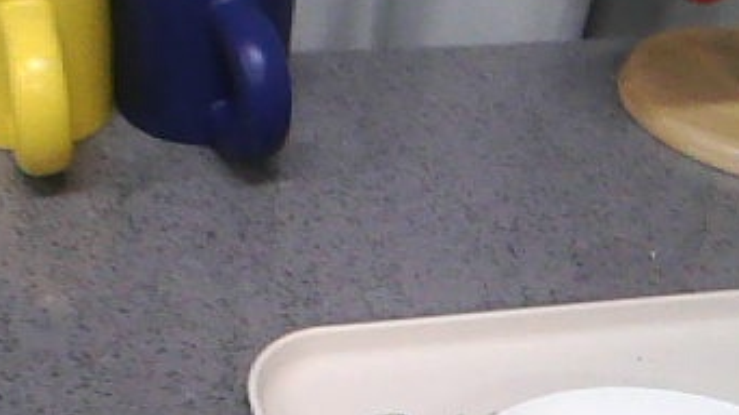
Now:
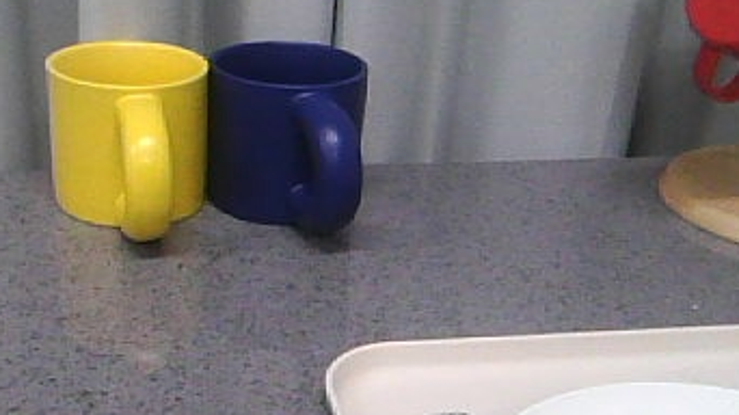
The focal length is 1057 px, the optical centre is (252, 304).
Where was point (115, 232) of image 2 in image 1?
[9, 159]
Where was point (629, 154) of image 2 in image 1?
[588, 33]
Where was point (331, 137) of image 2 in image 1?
[255, 55]
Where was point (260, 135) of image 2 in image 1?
[174, 44]
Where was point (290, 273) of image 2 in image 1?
[211, 214]
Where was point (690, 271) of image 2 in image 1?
[649, 202]
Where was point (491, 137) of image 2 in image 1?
[436, 9]
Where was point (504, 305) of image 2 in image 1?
[447, 256]
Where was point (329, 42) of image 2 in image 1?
out of view
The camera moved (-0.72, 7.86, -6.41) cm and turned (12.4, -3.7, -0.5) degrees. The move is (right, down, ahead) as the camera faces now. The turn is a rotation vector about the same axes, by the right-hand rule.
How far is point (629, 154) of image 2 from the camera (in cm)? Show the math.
Same point in image 1: (588, 33)
Lens distortion: small
Corrected for the turn = (588, 33) rotated by (-12.4, 3.7, 0.5) degrees = (655, 267)
Disparity in y = 267 - 154 = 113 px
Pixels from centre = 267 - 304 = -37 px
Depth = (focal length × move down - pixels from centre × move ahead) / disparity = (1057 × 7.86 - (-37) × (-6.41)) / 113 = (8308.02 - 237.17) / 113 = 8070.85 / 113 = 71.4 cm
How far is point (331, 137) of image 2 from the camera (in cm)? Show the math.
Same point in image 1: (255, 55)
Lens distortion: small
Corrected for the turn = (255, 55) rotated by (-12.4, 3.7, 0.5) degrees = (324, 288)
Disparity in y = 288 - 137 = 151 px
Pixels from centre = 288 - 304 = -16 px
Depth = (focal length × move down - pixels from centre × move ahead) / disparity = (1057 × 7.86 - (-16) × (-6.41)) / 151 = (8308.02 - 102.56) / 151 = 8205.46 / 151 = 54.3 cm
